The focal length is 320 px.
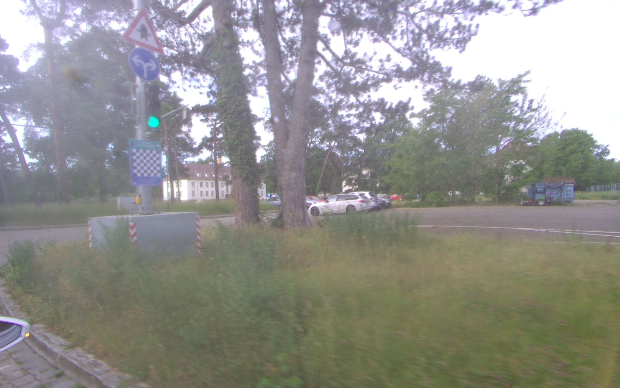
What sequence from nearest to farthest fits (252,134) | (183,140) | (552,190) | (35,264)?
(35,264) < (252,134) < (552,190) < (183,140)

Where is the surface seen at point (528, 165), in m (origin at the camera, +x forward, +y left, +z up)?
(26.15, -18.02, 2.77)

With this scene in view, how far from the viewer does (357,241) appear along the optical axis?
6.46 meters

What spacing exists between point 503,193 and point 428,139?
748 cm

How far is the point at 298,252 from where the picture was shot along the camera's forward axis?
6177mm

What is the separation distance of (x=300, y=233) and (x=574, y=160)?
73581 millimetres

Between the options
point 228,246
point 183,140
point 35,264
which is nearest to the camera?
point 228,246

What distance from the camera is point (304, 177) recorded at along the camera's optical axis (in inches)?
369

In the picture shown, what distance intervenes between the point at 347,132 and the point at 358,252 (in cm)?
942

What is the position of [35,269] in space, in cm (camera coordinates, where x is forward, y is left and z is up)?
(574, 499, -120)

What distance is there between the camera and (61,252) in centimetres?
642

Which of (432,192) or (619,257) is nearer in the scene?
(619,257)

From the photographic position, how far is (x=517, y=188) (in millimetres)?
24503

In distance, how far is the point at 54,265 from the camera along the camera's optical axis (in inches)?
195

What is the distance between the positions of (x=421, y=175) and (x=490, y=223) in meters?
16.0

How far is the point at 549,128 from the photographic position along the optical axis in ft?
76.5

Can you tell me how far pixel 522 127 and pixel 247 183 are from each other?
76.0 ft

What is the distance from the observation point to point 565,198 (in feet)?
80.8

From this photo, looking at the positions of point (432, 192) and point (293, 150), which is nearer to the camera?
point (293, 150)

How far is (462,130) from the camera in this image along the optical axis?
2557cm

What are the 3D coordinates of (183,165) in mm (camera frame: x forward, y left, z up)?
(73628, 29376, 7686)

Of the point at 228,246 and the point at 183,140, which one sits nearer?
the point at 228,246

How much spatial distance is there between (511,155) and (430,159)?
18.5ft
